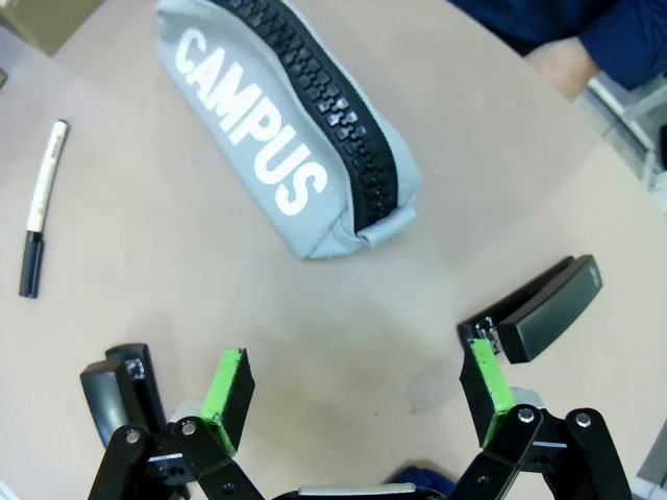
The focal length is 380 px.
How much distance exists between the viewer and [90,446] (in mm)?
216

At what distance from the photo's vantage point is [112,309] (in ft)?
0.751

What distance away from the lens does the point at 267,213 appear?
0.759 ft

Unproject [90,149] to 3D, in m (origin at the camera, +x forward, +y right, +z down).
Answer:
(0.236, -0.181, -0.081)

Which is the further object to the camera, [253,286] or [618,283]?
[618,283]

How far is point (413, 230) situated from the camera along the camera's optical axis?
0.841 ft

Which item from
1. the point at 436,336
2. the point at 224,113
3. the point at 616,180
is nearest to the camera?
the point at 224,113

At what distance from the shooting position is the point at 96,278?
0.229 m

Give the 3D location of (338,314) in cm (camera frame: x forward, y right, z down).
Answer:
(24.5, 0.4, 3.7)

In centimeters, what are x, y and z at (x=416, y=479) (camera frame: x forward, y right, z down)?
(23.5, 6.0, 15.9)

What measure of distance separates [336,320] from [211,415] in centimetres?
15.2

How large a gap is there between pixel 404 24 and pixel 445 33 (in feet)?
0.121

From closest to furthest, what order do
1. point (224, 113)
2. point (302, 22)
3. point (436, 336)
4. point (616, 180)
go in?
point (302, 22) → point (224, 113) → point (436, 336) → point (616, 180)

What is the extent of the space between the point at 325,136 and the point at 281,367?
0.146m

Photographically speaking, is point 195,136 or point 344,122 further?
point 195,136

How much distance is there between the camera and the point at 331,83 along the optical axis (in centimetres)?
16.8

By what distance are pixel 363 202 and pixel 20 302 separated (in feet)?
0.864

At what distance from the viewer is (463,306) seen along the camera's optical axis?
25.5 cm

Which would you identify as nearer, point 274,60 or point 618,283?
point 274,60

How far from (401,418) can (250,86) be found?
0.775ft

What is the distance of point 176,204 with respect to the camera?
0.240 meters

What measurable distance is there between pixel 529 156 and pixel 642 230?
0.157 meters

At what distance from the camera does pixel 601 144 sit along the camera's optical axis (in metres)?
0.289
